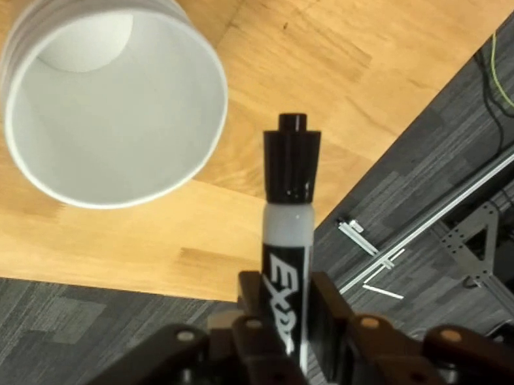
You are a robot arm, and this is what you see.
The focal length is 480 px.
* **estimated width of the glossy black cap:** 1.7 centimeters.
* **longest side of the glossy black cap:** 2.9 centimeters.
